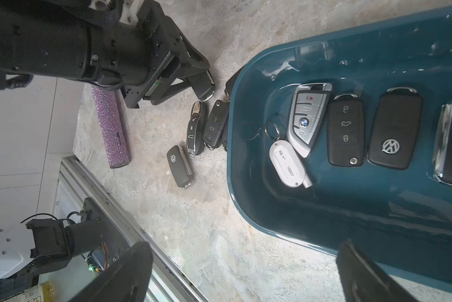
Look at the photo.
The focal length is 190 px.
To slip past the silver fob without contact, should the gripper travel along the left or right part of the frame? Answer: Left.
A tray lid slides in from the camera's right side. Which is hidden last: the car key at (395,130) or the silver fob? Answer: The silver fob.
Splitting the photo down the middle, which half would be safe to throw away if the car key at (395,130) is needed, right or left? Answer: Left.
